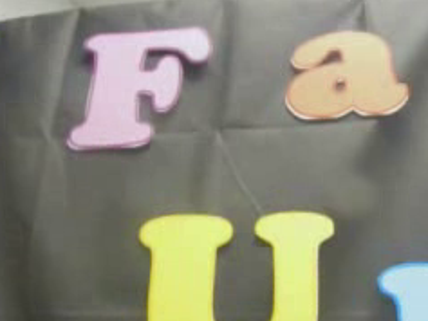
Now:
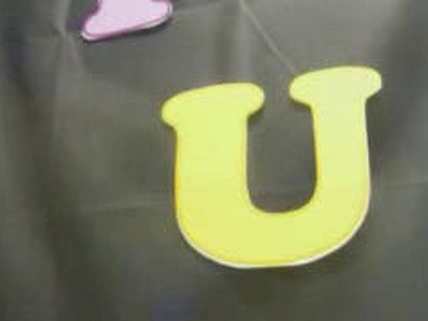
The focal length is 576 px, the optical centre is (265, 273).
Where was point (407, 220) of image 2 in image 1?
out of view
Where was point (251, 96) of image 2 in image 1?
[222, 229]
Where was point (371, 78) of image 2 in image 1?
[325, 224]
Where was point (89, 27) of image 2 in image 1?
[74, 137]
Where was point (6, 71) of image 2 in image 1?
out of view
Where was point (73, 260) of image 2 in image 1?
out of view
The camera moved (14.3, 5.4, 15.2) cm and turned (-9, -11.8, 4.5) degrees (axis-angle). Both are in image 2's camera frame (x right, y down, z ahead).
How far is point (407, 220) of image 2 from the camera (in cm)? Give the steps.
Same point in image 1: out of view, so can't triangulate
Depth by eye ≈ 79.2 cm
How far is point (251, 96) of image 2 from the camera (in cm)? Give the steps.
Same point in image 1: (222, 229)
Lens distortion: too large to triangulate
Depth by eye ≈ 86.8 cm
